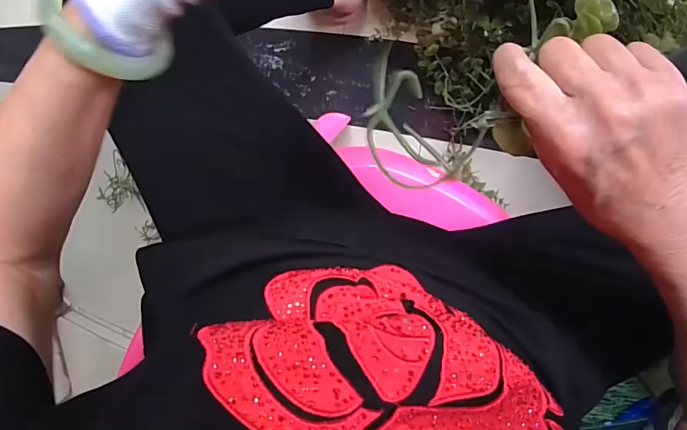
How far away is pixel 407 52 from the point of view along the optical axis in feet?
2.333

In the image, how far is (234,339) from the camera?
0.208m

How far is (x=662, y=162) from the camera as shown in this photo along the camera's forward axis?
6.89 inches

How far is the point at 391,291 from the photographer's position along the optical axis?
277 millimetres

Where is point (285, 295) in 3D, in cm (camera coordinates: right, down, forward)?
(-3.5, 4.8, 27.7)

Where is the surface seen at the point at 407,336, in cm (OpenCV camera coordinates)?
(3.3, 6.2, 23.2)

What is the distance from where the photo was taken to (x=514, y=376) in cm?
23.7

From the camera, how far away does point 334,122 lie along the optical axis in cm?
74.9

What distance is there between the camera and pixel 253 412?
0.577 feet

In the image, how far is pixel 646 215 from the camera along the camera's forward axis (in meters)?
0.190

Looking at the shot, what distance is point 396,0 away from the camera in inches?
24.99

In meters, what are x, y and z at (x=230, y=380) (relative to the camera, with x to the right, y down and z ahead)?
(-0.047, 0.070, 0.183)
